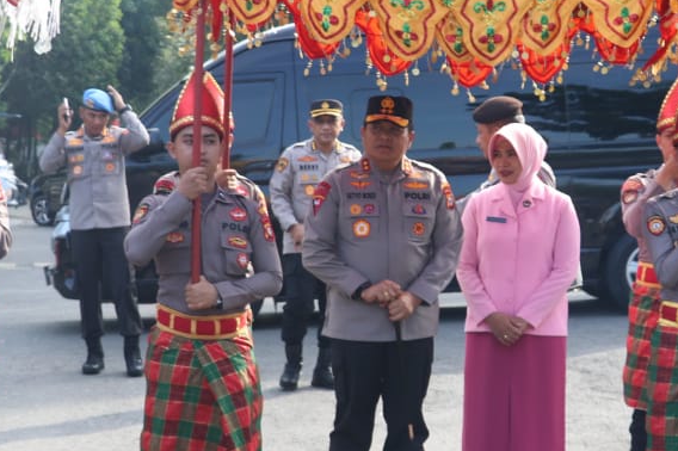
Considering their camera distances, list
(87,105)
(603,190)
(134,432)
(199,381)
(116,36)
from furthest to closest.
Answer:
(116,36) → (603,190) → (87,105) → (134,432) → (199,381)

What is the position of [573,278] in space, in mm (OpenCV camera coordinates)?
(1048, 237, 6377)

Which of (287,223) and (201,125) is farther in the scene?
(287,223)

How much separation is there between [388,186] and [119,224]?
14.7ft

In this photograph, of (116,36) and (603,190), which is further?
(116,36)

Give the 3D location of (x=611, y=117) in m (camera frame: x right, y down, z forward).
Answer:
(2.34, -0.93, 12.23)

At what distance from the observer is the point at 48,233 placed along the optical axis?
28211 millimetres

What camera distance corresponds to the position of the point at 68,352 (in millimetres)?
11185

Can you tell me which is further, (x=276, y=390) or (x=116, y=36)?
(x=116, y=36)

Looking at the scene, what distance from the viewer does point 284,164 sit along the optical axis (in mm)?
9814

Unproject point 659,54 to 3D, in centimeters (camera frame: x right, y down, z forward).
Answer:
(132, -70, 585)

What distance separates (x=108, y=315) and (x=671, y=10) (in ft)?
28.4

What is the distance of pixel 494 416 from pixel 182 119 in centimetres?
189

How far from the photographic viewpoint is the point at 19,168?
157 feet

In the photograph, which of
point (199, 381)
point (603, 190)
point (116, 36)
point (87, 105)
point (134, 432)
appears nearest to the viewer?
point (199, 381)

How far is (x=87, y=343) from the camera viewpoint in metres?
10.3

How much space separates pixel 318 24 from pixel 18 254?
56.0 ft

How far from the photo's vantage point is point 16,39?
652 centimetres

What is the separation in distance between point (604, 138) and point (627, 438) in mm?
4515

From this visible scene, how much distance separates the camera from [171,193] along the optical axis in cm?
578

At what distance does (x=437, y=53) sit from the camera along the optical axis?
20.9ft

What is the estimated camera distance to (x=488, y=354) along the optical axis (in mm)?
6389

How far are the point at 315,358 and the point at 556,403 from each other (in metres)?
4.55
